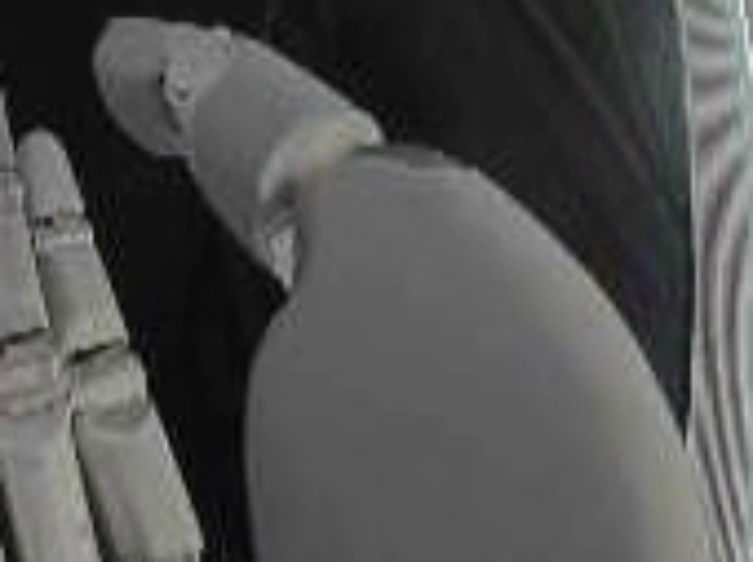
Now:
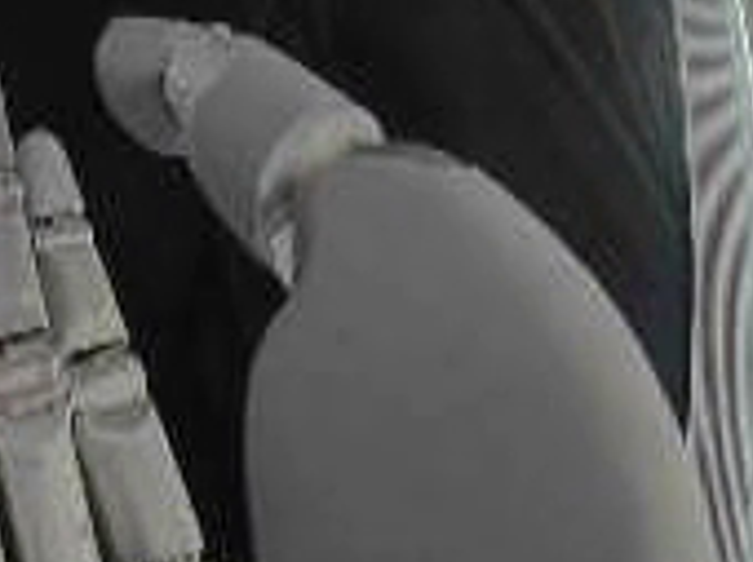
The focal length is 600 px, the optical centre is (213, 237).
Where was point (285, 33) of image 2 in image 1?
[287, 34]
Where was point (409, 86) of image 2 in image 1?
[410, 88]
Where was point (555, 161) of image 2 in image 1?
[557, 166]
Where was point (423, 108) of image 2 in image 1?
[423, 110]
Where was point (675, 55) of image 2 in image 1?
[678, 61]
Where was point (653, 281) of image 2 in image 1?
[653, 286]
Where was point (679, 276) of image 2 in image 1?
[681, 284]
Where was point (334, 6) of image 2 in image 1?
[339, 8]
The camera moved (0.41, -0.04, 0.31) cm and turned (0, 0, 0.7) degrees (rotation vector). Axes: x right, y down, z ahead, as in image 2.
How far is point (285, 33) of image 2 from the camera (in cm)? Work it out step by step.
Same point in image 1: (287, 34)
Lens distortion: too large to triangulate
Depth by eye ≈ 71.8 cm
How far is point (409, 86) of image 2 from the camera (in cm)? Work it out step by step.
Same point in image 1: (410, 88)
Lens distortion: too large to triangulate
Depth by eye ≈ 83.4 cm
